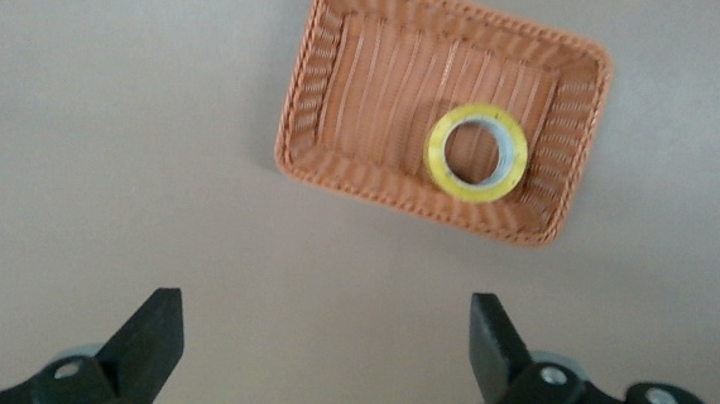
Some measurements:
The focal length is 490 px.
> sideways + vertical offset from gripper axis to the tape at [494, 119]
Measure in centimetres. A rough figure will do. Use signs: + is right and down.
(+16, -4)
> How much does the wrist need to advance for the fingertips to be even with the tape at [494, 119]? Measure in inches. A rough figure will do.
16
